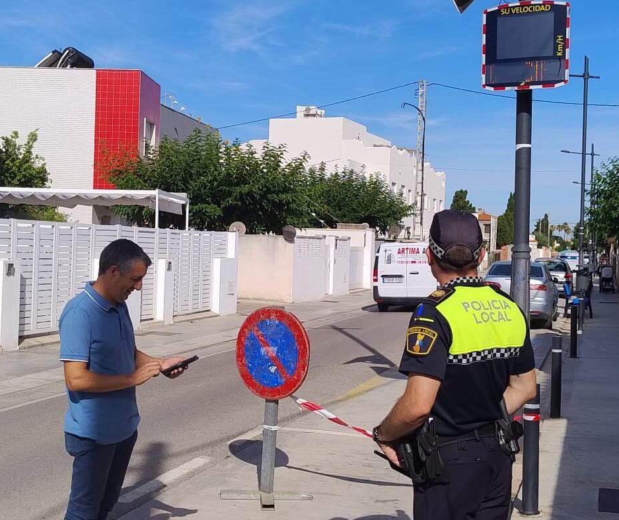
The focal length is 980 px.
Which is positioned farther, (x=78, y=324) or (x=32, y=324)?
(x=32, y=324)

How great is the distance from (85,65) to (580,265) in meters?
21.1

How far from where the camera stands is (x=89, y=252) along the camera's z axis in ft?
59.9

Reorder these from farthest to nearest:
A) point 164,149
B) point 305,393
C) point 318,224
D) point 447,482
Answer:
point 318,224, point 164,149, point 305,393, point 447,482

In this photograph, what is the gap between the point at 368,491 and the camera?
7.24m

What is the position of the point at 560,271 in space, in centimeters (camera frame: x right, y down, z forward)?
(917, 41, 3566)

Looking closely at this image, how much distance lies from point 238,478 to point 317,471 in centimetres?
71

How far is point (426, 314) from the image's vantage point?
131 inches

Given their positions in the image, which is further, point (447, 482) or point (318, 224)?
point (318, 224)

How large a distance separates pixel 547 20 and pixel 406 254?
70.6 ft

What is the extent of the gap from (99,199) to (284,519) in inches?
764

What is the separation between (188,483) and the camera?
292 inches

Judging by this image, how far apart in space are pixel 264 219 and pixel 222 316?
23.4 ft

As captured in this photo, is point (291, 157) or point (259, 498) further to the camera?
point (291, 157)

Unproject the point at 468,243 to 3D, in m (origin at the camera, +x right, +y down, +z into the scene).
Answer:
(0.58, -0.06, 3.56)

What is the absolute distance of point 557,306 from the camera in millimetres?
29605

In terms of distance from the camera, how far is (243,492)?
6880mm

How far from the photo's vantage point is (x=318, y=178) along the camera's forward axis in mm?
47624

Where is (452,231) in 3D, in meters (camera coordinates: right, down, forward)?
(0.52, -0.10, 3.54)

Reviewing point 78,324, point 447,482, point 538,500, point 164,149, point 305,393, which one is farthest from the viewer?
point 164,149

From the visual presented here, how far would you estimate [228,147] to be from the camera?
2995cm

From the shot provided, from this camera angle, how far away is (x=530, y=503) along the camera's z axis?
6.48 m

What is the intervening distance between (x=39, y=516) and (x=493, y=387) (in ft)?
13.5
